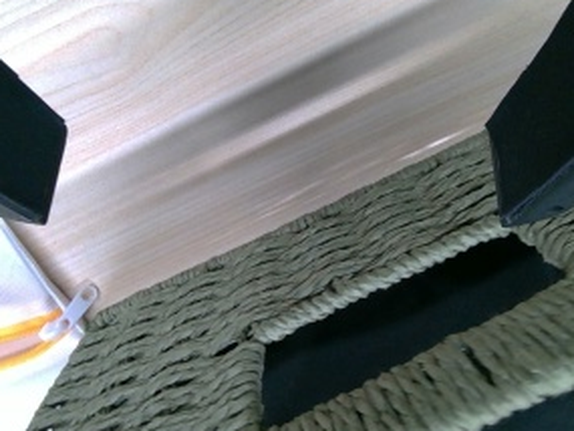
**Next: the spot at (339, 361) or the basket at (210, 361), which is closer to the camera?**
the basket at (210, 361)

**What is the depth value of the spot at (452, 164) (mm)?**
167 mm

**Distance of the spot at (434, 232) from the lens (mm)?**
130 mm

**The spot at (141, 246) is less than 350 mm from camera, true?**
yes

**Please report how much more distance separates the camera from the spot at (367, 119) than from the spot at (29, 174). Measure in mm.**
91 mm

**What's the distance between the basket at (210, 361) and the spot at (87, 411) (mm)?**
44 mm

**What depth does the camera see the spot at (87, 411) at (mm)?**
140 mm

